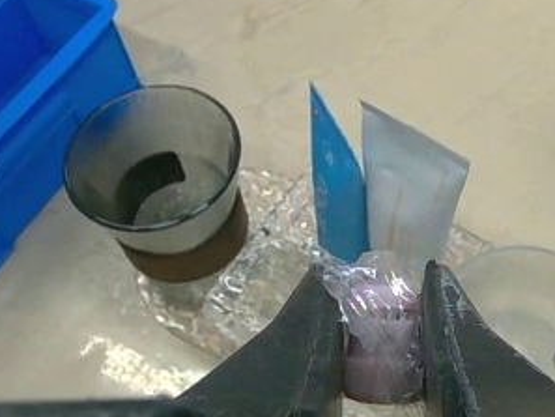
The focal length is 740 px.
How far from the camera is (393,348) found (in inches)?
5.02

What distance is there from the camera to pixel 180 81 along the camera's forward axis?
52.5cm

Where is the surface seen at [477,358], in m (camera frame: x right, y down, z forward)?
(0.026, 0.019, 0.093)

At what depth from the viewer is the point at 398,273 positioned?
0.14m

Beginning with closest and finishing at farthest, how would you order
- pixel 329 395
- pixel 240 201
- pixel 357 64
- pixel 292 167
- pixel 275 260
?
pixel 329 395
pixel 240 201
pixel 275 260
pixel 292 167
pixel 357 64

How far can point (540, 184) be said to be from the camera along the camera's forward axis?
44.7cm

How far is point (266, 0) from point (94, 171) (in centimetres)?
23.8

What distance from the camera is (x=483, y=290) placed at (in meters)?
0.33

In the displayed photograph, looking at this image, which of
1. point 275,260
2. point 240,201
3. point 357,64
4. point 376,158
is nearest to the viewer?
point 376,158

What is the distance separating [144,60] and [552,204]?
0.980 feet

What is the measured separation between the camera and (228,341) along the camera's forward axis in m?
0.42

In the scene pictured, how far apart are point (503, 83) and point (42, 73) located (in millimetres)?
291

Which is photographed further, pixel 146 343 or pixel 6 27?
pixel 6 27

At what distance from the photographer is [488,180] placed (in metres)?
0.45

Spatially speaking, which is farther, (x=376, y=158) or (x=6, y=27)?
(x=6, y=27)

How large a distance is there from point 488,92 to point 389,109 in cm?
7.0

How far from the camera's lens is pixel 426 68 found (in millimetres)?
505

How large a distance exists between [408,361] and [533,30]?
445 mm

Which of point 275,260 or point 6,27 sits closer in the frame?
point 275,260

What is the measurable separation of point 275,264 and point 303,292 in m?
0.31

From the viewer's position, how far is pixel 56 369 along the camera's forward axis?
0.43m

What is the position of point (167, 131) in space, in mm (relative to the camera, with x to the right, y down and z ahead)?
(-56, -40, 394)

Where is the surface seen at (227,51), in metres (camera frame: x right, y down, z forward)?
(-0.035, -0.112, 0.534)
